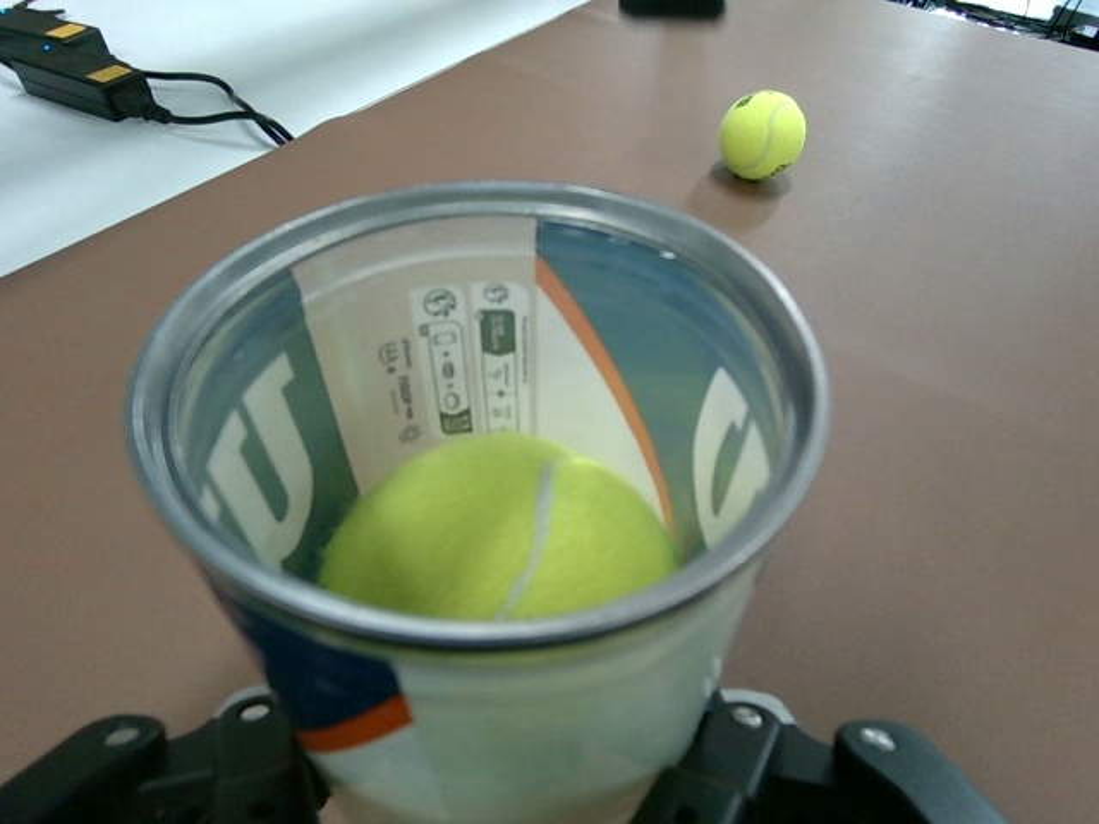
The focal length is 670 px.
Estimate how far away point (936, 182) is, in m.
0.57
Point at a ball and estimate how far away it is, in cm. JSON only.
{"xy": [500, 531], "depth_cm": 14.8}
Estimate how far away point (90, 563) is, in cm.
28.2
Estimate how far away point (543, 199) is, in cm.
13.0
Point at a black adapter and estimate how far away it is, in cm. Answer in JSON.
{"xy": [78, 59], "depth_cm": 58.3}
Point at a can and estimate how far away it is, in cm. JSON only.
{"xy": [516, 730], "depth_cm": 7.9}
